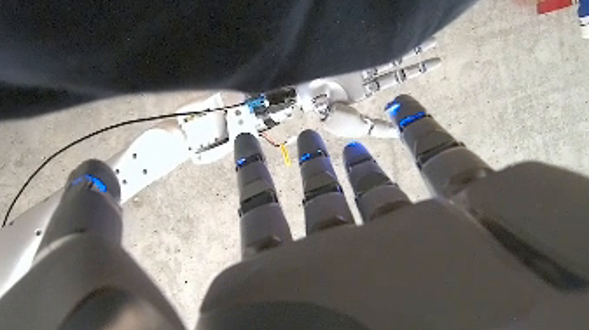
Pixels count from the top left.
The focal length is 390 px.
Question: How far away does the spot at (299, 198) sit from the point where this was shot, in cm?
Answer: 103.3

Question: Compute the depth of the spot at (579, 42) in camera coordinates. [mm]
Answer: 1162

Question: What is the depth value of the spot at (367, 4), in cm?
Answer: 10.1

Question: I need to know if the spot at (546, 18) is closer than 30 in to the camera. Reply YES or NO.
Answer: NO

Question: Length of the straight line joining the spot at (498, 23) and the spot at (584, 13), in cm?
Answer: 19.4

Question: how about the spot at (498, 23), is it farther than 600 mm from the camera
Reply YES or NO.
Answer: YES

